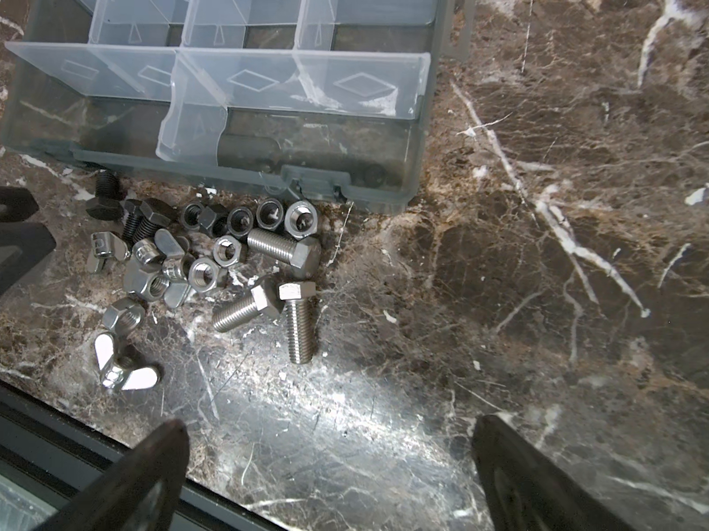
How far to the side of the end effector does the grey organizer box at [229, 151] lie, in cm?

About 7.5 centimetres to the left.

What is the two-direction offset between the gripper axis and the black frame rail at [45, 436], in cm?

Move the gripper 23.0 centimetres to the left and 14.0 centimetres down.

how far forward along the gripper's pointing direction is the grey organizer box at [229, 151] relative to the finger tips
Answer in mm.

178 millimetres ahead.

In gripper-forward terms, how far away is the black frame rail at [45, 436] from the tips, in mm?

Something like 97 millimetres.

